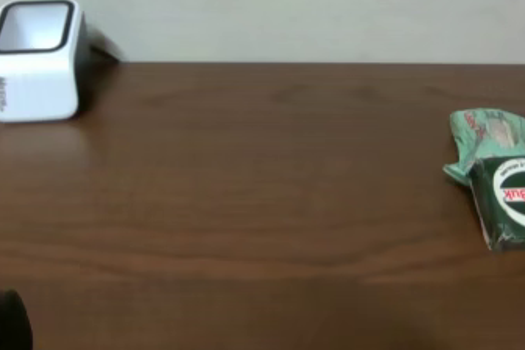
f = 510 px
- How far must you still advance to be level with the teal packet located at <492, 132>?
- 312 mm
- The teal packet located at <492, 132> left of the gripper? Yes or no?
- no
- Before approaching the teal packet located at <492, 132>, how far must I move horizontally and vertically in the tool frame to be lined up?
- right 177 mm and down 96 mm
